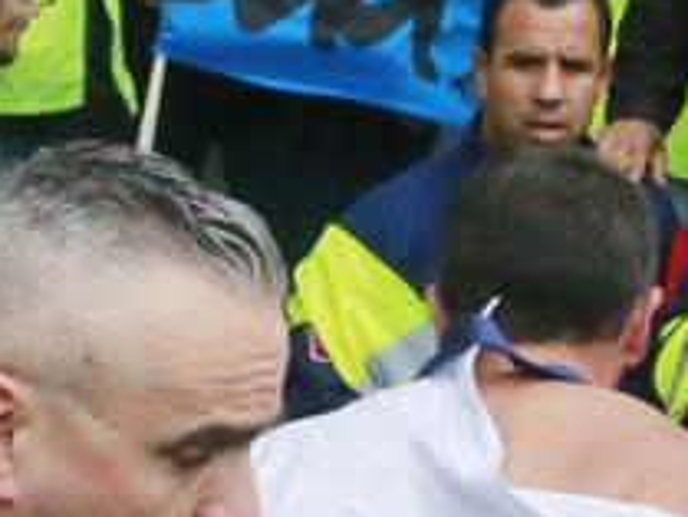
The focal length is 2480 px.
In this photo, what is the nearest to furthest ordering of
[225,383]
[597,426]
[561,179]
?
[225,383]
[597,426]
[561,179]

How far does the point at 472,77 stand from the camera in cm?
491

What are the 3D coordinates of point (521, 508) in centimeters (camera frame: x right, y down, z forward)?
(16, 23, 227)

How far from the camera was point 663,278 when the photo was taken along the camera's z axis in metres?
4.00

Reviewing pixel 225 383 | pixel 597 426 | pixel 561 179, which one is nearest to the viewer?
pixel 225 383

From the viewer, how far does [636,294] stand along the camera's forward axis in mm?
2862

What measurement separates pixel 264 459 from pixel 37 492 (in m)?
0.67

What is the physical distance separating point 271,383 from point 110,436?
143 mm

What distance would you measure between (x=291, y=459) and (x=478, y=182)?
2.12 ft

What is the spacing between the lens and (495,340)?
264cm

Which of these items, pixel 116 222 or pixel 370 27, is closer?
pixel 116 222

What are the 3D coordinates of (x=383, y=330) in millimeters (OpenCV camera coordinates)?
(64, 116, 3983)

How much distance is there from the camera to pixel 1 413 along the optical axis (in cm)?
184

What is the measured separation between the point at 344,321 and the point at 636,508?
1699 mm

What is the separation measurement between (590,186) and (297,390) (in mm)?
1099

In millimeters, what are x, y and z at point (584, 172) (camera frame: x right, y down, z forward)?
(291, -104, 3001)

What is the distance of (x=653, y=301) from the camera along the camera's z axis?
10.0 ft

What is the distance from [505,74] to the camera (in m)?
4.24

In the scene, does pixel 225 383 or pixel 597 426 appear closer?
pixel 225 383

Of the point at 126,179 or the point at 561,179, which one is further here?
the point at 561,179

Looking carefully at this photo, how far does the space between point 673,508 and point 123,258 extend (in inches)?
30.6

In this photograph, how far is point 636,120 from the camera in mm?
4183

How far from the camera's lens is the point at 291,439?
252cm
